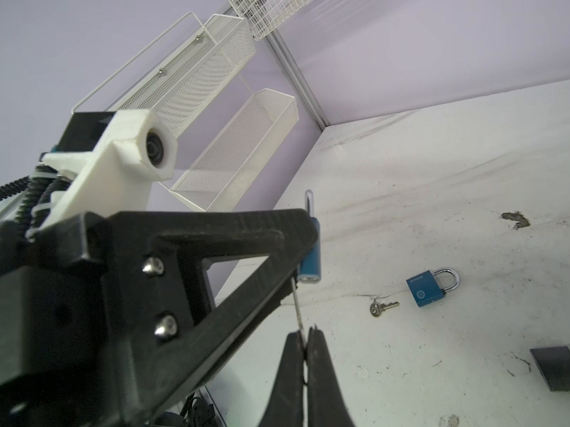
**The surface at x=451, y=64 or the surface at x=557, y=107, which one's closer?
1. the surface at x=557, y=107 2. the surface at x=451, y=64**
1. the surface at x=557, y=107

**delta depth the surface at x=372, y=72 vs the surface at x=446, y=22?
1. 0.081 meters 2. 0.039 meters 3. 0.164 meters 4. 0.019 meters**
3. 0.164 meters

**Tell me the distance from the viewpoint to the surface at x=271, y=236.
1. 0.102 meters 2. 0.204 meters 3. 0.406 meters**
1. 0.102 meters

